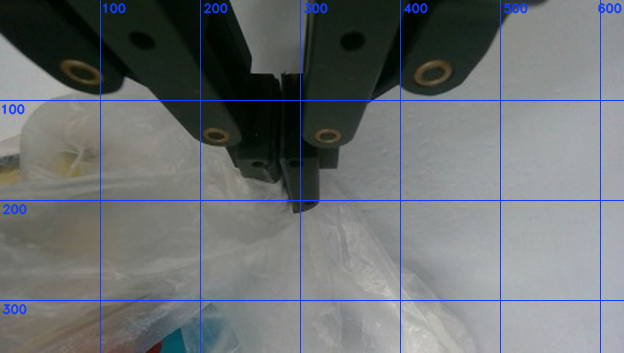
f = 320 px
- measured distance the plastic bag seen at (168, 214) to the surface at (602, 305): 17 centimetres
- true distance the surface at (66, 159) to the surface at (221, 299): 8 centimetres
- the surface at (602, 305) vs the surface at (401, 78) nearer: the surface at (401, 78)
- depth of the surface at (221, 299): 13 centimetres
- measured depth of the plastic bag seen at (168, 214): 12 centimetres
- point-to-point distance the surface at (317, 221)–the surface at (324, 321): 4 centimetres
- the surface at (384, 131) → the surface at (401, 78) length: 7 centimetres
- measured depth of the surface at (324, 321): 13 centimetres
